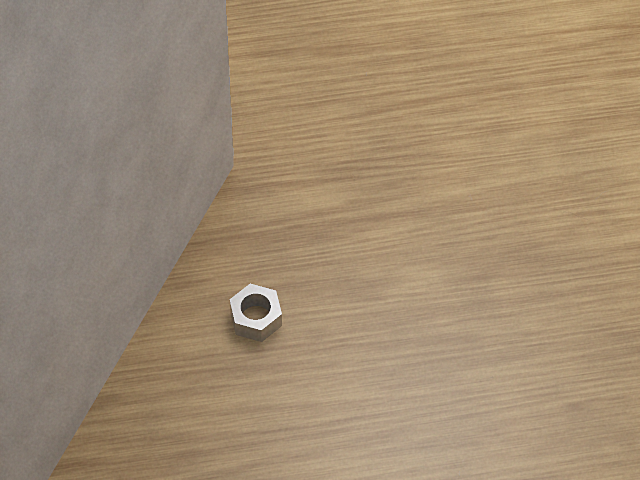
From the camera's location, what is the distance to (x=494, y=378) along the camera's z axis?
46.16 inches

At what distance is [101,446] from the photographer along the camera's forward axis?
3.748ft

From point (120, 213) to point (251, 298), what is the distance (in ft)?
0.51

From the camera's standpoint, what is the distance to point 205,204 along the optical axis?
4.036 feet

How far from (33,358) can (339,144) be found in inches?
13.37

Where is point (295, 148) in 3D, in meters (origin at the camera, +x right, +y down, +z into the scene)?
(-0.018, -0.066, 1.269)

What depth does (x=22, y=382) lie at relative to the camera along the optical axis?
40.04 inches

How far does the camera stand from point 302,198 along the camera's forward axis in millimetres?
1246

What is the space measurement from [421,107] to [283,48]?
0.12 m

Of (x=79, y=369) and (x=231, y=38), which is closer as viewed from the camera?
(x=79, y=369)

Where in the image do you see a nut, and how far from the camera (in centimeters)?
(256, 299), 119.2 centimeters

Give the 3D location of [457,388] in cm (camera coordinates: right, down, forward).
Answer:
(9.2, 9.9, 116.8)

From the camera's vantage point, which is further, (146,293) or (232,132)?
(232,132)

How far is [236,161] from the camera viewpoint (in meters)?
1.26

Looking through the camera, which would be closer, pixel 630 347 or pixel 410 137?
pixel 630 347

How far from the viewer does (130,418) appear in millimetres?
1153

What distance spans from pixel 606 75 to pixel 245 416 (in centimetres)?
38.7

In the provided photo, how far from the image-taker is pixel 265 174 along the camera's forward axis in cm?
125.7
